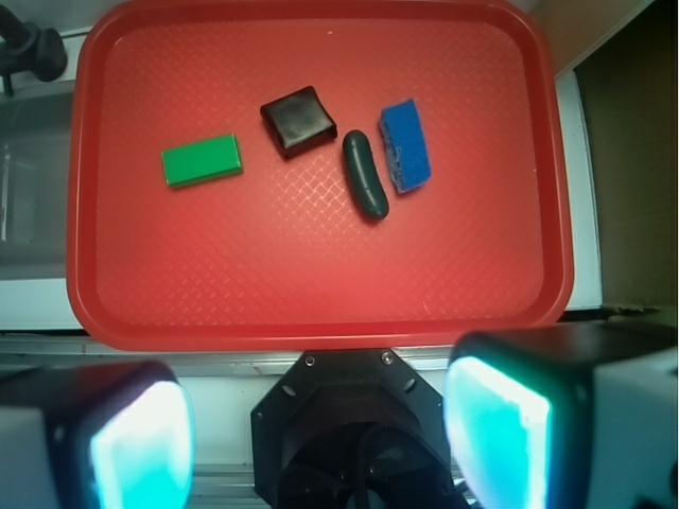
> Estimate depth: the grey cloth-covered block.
Not in view
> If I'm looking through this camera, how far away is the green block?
0.278 m
